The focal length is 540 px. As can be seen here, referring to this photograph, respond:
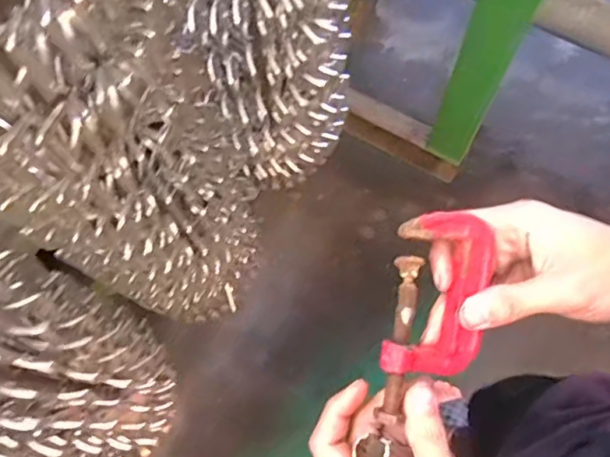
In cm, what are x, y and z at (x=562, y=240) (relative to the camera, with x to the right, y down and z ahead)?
(14.4, 0.7, 31.1)

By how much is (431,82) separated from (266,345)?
0.931m

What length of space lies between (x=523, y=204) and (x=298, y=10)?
13.52 inches

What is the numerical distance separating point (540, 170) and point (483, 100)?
674mm

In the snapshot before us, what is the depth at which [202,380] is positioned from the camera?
1.401 meters

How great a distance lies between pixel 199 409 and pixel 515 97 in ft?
4.025

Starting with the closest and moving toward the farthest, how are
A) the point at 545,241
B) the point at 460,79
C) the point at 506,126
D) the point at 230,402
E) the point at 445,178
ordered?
the point at 545,241 → the point at 460,79 → the point at 445,178 → the point at 230,402 → the point at 506,126

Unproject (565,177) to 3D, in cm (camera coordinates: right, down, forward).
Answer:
(71.1, -13.6, 153.2)

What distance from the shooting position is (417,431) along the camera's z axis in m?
0.299

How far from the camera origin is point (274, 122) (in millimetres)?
732

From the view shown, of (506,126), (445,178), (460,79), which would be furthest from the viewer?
(506,126)

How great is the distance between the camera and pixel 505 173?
1489 mm

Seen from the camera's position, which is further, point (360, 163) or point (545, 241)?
point (360, 163)

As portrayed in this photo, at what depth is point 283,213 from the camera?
5.099 feet

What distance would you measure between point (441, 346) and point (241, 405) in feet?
3.882

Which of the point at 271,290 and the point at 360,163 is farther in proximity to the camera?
the point at 360,163

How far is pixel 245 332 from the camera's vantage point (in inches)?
54.89

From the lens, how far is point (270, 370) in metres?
1.405

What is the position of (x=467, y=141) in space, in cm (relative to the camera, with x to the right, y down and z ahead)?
(31.2, -16.7, 107.3)

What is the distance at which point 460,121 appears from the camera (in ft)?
3.342

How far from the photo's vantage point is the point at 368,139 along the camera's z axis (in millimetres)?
1313

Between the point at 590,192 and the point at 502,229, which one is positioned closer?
the point at 502,229

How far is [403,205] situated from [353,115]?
38.6 cm
